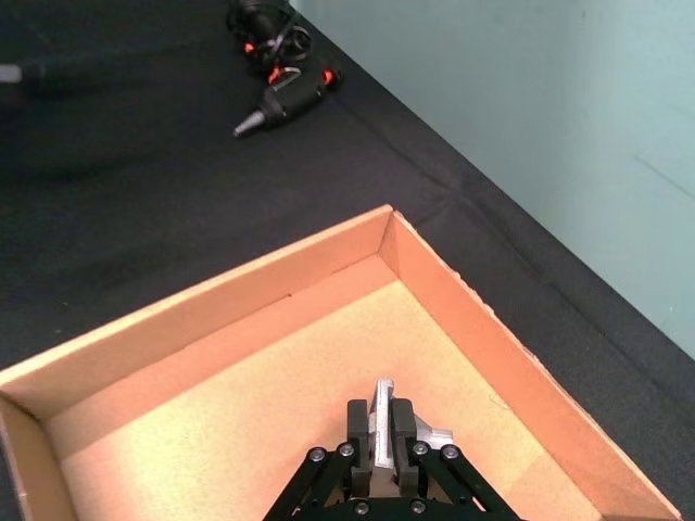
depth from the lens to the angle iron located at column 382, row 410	6 in
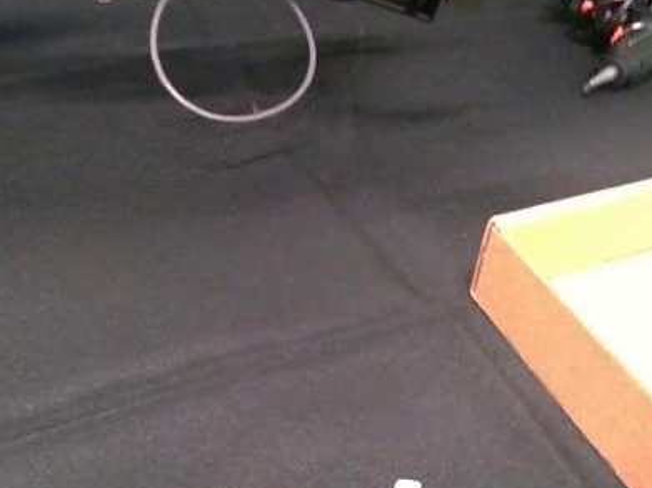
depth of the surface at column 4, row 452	8 in
